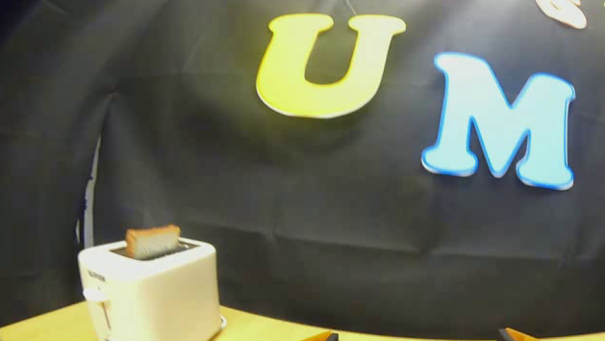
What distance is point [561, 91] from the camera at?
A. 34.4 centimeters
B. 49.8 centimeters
B
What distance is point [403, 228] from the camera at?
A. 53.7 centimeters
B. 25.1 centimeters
A
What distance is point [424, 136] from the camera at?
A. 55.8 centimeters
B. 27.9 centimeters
A
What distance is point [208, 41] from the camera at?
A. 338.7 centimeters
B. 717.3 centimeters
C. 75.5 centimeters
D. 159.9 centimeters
C
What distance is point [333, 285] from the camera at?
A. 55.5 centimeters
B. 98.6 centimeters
A
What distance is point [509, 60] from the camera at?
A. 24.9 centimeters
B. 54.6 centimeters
B
